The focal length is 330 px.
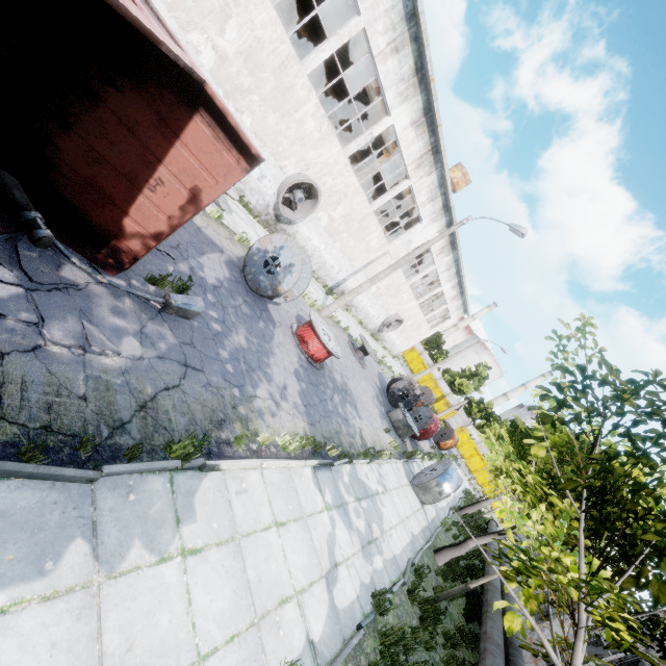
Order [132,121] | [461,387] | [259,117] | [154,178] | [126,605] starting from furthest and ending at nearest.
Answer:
[461,387]
[259,117]
[154,178]
[132,121]
[126,605]

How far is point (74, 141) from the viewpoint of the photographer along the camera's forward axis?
4.38 m

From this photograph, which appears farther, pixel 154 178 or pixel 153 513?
pixel 154 178

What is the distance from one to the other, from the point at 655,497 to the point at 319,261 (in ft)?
64.3

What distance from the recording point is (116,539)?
3.42m

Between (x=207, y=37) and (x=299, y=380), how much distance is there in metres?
11.4

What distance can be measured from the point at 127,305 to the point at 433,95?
15895mm

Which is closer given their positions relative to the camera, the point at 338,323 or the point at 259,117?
the point at 259,117

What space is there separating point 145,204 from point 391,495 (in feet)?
37.1

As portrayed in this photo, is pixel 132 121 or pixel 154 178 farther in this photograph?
pixel 154 178

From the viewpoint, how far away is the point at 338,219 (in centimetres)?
1911

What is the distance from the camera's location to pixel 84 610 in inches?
114

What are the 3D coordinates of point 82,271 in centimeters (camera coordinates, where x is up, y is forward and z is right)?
(93, 501, -376)

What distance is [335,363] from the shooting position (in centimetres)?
1504

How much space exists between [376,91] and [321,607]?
2061cm

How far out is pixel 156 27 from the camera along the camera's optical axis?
3076mm

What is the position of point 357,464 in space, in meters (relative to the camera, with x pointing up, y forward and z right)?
(-4.15, 10.51, 0.77)

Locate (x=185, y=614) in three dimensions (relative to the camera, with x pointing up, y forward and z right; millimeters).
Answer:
(-3035, 3590, -1587)

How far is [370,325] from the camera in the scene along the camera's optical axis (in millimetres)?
31203

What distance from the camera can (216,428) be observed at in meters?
5.70

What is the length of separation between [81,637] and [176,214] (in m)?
5.13

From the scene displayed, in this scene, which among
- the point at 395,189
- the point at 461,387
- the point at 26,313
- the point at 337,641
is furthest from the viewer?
the point at 461,387

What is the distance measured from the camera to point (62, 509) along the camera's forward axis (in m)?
3.17
